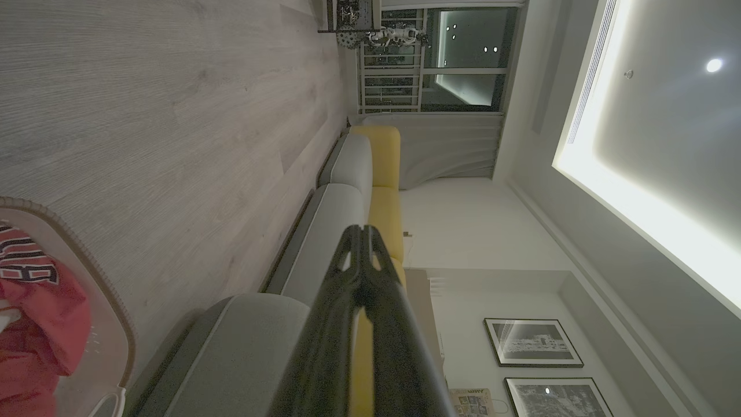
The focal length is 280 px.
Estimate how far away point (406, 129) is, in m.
3.865
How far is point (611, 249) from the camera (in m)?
2.465
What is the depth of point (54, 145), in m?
0.410
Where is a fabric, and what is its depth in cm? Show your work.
Location: (448, 141)
Endpoints: (428, 114), (428, 179)
Size in pixels = 179 - 114 = 65 px
Real size ~ 89.9 cm
Distance = focal length * real size / size in pixels = 280 * 89.9 / 65 = 387.3 cm
